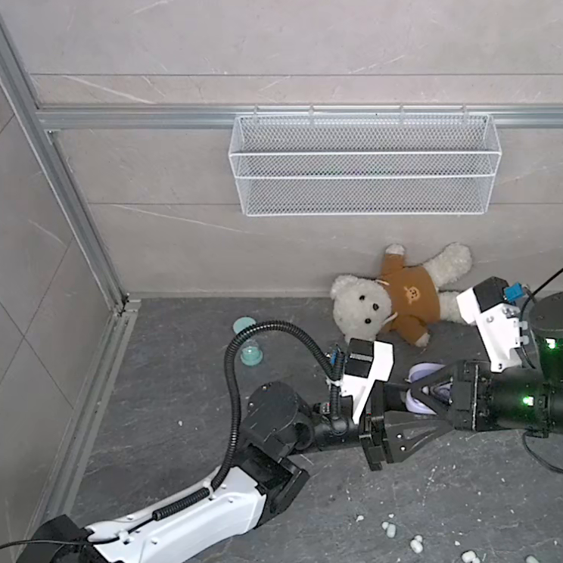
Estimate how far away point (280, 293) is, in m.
1.262
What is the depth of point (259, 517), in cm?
59.6
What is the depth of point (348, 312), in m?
1.094
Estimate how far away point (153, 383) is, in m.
1.098
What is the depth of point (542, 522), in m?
0.908
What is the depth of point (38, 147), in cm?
95.3
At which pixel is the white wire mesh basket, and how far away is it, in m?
(272, 160), 0.919 m
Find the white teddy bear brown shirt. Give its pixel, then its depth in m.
(363, 308), 1.089 m
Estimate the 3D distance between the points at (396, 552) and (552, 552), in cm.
25.0
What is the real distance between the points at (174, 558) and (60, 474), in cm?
63.4
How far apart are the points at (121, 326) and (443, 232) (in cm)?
72.7
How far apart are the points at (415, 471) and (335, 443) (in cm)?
38.1
